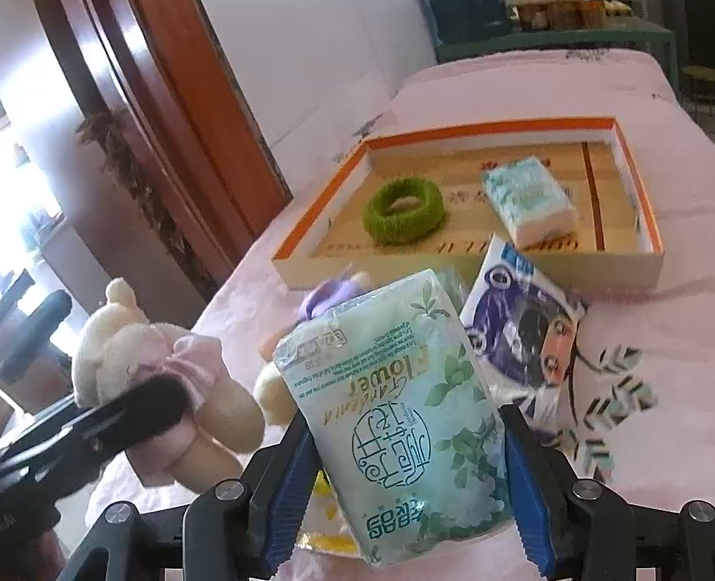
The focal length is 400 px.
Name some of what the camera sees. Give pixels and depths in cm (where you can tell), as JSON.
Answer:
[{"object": "fuzzy green ring", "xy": [403, 209]}, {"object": "small tissue pack", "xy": [526, 200], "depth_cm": 27.0}, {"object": "fuzzy pink cloth", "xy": [709, 384], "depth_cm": 14.9}]

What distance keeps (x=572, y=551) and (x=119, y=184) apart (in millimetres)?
635

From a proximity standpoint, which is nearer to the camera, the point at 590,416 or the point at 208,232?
the point at 590,416

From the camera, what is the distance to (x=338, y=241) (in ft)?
1.233

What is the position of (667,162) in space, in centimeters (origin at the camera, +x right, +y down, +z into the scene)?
(30.8, -13.8, 29.8)

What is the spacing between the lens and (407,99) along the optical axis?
2.270ft

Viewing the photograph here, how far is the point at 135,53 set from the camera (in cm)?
34.0

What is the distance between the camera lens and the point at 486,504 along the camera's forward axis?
0.090 meters

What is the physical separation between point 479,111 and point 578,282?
0.397 m

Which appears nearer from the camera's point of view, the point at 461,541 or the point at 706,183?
the point at 461,541

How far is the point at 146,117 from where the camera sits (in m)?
0.392

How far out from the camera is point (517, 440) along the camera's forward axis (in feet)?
0.296

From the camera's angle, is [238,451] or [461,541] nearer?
[461,541]

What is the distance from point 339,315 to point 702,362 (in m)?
0.206

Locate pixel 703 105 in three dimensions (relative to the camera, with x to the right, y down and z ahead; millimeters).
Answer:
(1748, -1025, 1320)

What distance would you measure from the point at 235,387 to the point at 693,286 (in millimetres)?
276

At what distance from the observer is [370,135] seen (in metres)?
0.599

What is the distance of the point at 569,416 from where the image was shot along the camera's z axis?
18.0 centimetres
